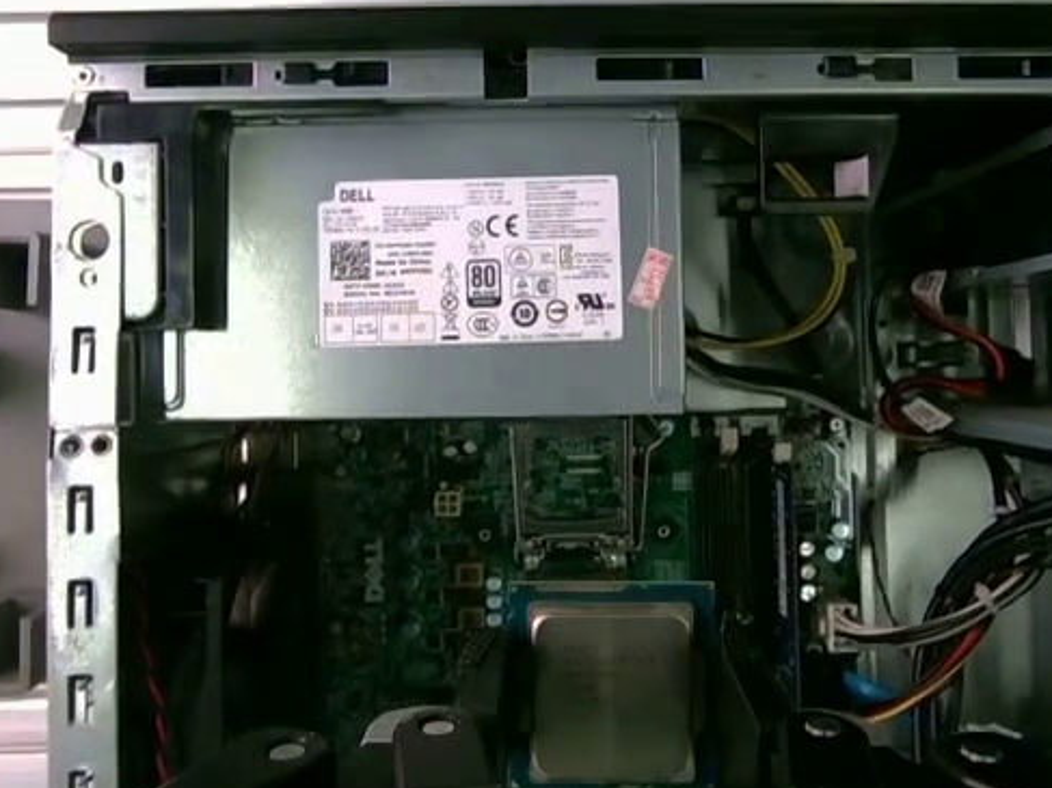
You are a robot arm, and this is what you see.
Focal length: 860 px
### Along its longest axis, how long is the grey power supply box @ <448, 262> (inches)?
~4.6 inches

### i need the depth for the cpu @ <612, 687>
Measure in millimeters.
~151 millimeters

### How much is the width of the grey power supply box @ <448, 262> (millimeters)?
~78 millimeters

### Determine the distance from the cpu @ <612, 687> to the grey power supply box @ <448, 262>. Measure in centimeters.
~11.3 centimeters

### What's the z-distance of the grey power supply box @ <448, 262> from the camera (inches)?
~8.7 inches

